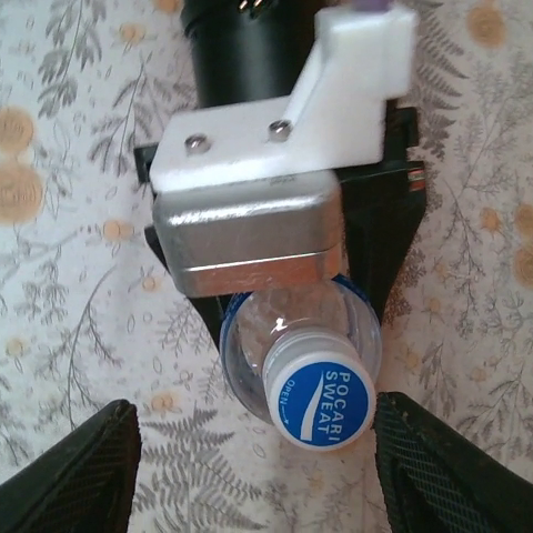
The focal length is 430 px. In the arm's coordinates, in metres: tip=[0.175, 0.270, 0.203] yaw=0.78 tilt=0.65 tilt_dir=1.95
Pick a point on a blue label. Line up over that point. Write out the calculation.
Blue label: pixel (325, 399)
Where the gripper would land: (171, 355)
Error right in the image: about 0.024 m
Error up in the image: about 0.000 m
Image right, in the arm's axes = (cos(yaw), sin(yaw)) = (cos(0.78), sin(0.78)) = (0.711, 0.703)
Image up, in the arm's axes = (-sin(yaw), cos(yaw)) = (-0.703, 0.711)
Move = error right * image right + error up * image up = 0.024 * (0.711, 0.703) + 0.000 * (-0.703, 0.711) = (0.017, 0.017) m
Goal = tip + move = (0.175, 0.270) + (0.017, 0.017) = (0.192, 0.287) m
Distance to move = sqrt(0.017^2 + 0.017^2) = 0.024 m
Lined up already (within 0.02 m)? 0.024 >= 0.02, so no
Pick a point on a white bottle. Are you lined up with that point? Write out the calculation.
White bottle: pixel (300, 347)
Where the gripper would land: (171, 355)
Error right in the image: about 0.018 m
Error up in the image: about 0.014 m
Image right, in the arm's axes = (cos(yaw), sin(yaw)) = (cos(0.78), sin(0.78)) = (0.711, 0.703)
Image up, in the arm's axes = (-sin(yaw), cos(yaw)) = (-0.703, 0.711)
Move = error right * image right + error up * image up = 0.018 * (0.711, 0.703) + 0.014 * (-0.703, 0.711) = (0.003, 0.023) m
Goal = tip + move = (0.175, 0.270) + (0.003, 0.023) = (0.178, 0.293) m
Distance to move = sqrt(0.003^2 + 0.023^2) = 0.023 m
Lined up (within 0.02 m)? 0.023 >= 0.02, so no
